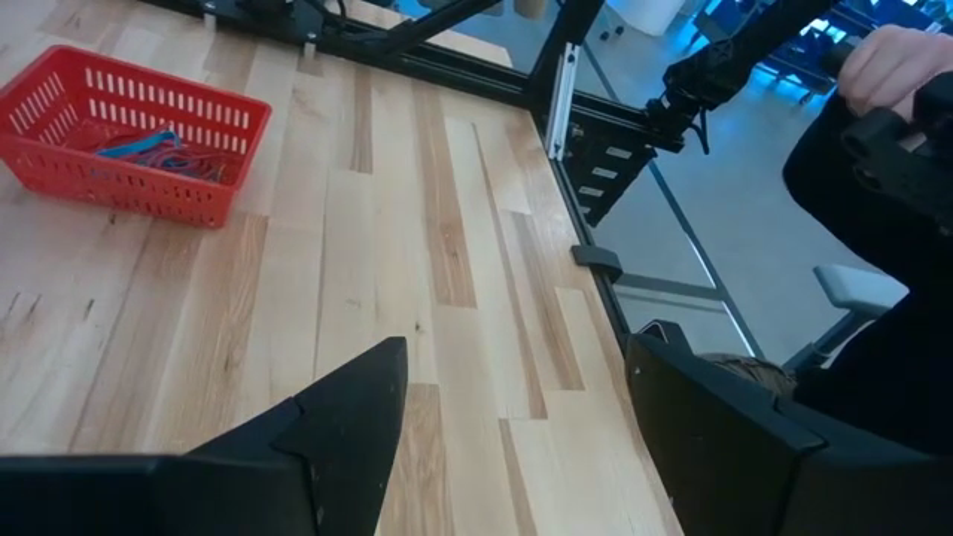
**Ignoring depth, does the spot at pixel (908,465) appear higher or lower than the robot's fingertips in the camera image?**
Lower

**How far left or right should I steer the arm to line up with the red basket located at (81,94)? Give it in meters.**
Left 0.322 m

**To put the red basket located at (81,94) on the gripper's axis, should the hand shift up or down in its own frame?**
Up

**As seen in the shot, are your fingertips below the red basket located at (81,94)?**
Yes

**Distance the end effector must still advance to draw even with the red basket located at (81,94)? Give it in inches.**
11.8 in

